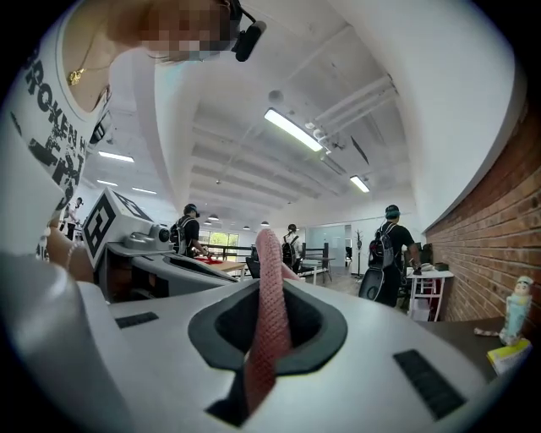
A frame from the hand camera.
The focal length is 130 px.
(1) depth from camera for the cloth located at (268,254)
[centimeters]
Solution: around 10.0 centimeters
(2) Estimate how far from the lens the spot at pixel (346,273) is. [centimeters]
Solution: around 461.0 centimeters
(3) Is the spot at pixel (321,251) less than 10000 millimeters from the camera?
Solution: yes
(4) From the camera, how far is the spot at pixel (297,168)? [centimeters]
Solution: around 366.2 centimeters
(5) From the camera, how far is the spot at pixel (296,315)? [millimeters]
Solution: around 68 millimeters
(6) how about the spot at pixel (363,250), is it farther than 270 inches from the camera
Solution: no
